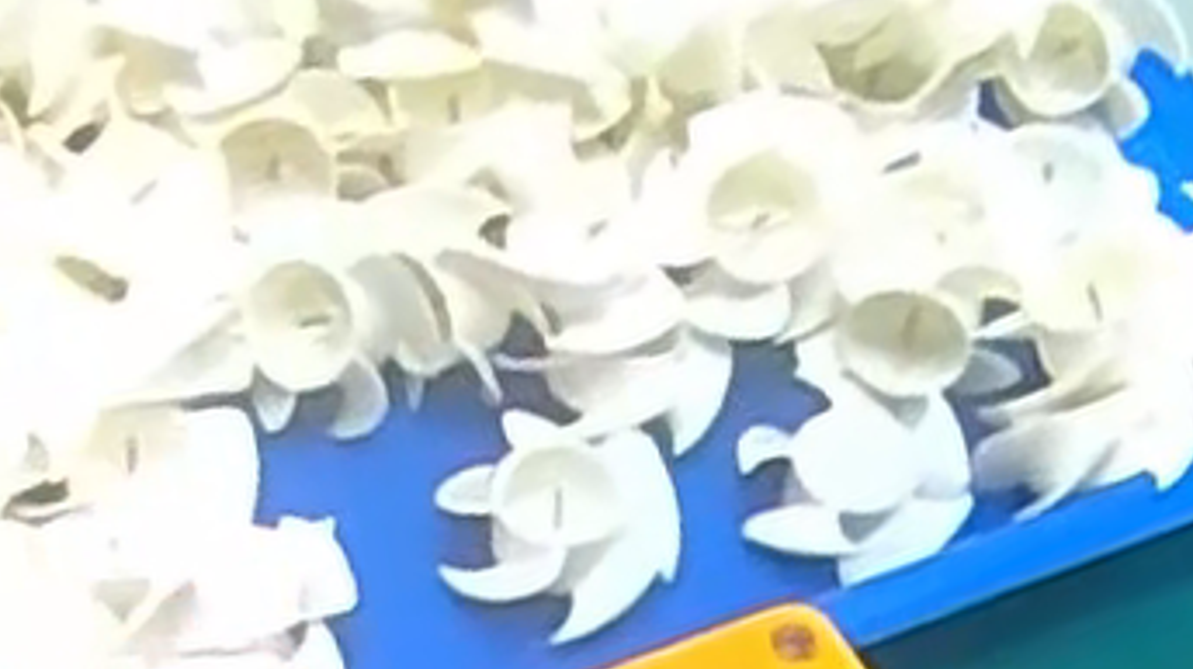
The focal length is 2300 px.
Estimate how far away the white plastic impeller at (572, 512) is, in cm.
42.9
